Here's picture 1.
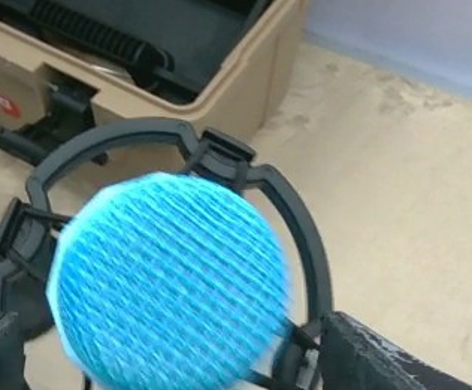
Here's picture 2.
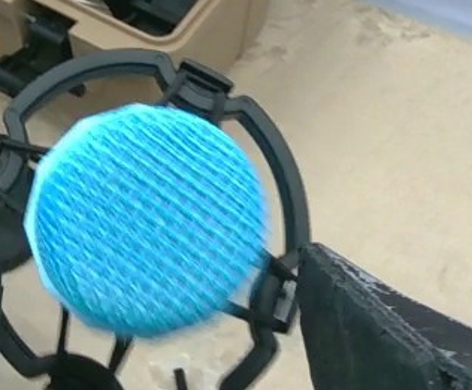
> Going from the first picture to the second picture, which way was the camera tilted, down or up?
down
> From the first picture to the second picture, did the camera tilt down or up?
down
